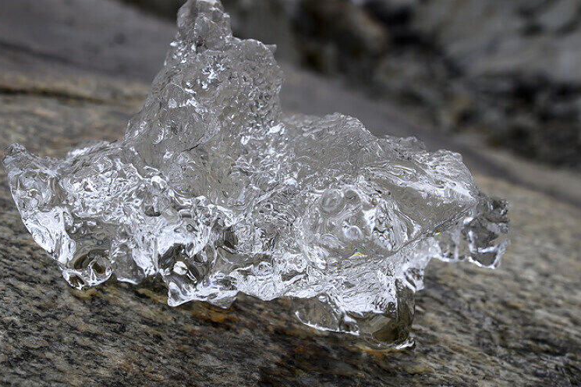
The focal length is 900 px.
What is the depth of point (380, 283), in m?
0.342
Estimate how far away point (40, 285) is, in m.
0.339
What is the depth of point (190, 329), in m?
0.334
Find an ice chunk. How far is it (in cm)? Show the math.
Position in the image: (256, 196)
Edges: (8, 156), (503, 240)
Size in pixels = sqrt((503 - 8)^2 + (240 - 156)^2) = 502 px
Physical size: about 19.0 cm
Depth = focal length * physical size / size in pixels = 900 * 19.0 / 502 = 34.1 cm
